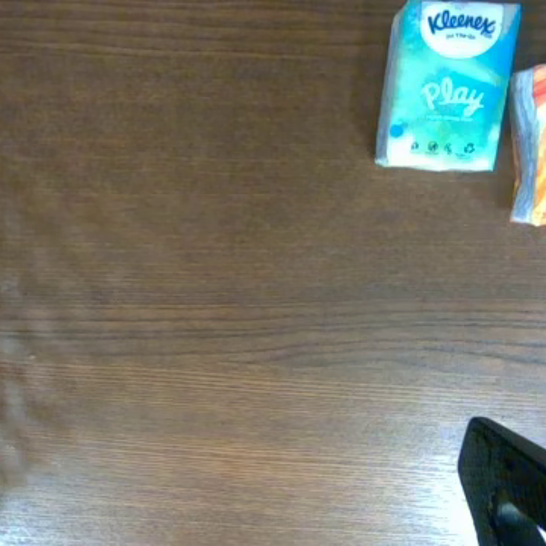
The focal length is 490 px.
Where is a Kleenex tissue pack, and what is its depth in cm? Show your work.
Position in the image: (452, 37)
Edges: (385, 76), (505, 93)
Apparent span = √((505 - 385)² + (93 - 76)²) = 121 px
True span ≈ 5.6 cm
Depth = focal length · true span / apparent span = 490 · 5.6 / 121 = 22.7 cm
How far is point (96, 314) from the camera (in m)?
0.29
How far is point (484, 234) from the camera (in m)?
0.27
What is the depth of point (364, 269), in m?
0.28
